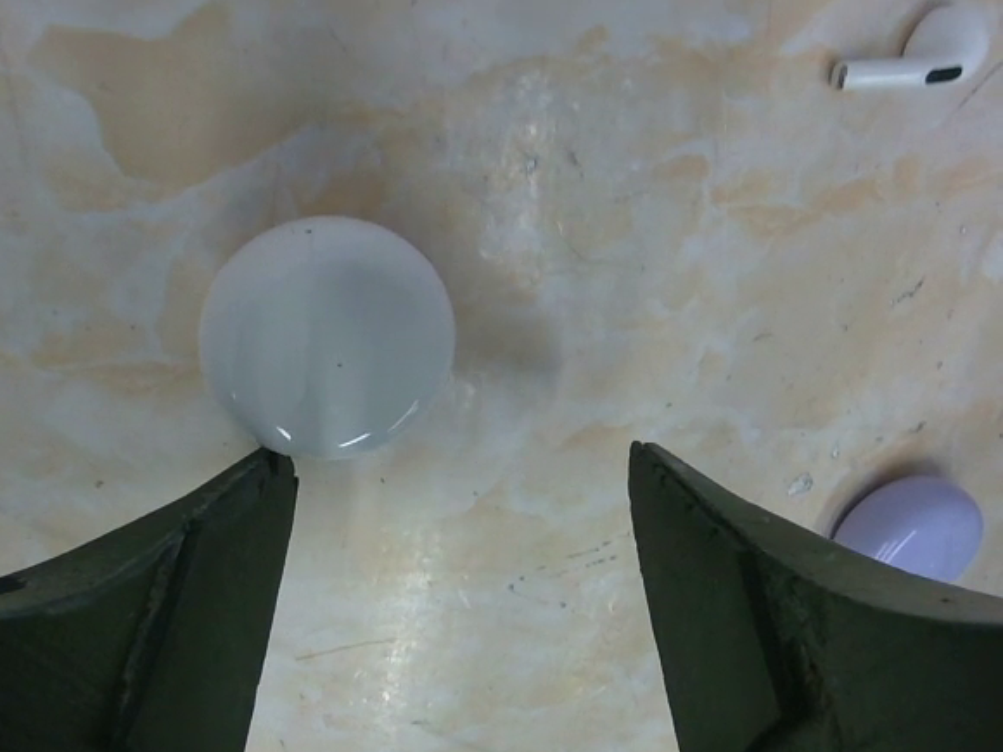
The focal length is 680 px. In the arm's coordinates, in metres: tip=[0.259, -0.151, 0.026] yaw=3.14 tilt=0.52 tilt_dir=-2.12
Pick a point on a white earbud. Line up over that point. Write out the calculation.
White earbud: pixel (946, 45)
Going straight down, the gripper lands at: (443, 425)
Error right in the picture ≈ 0.109 m
Error up in the picture ≈ 0.082 m
Picture right, in the arm's axes = (cos(yaw), sin(yaw)) = (cos(3.14), sin(3.14)) = (-1.000, 0.002)
Picture up, in the arm's axes = (-sin(yaw), cos(yaw)) = (-0.002, -1.000)
Move = error right * picture right + error up * picture up = 0.109 * (-1.000, 0.002) + 0.082 * (-0.002, -1.000) = (-0.109, -0.082) m
Goal = tip + move = (0.259, -0.151) + (-0.109, -0.082) = (0.150, -0.233) m
Length of the move = sqrt((-0.109)^2 + (-0.082)^2) = 0.136 m
Lined up to begin with (within 0.02 m)? 0.136 >= 0.02, so no
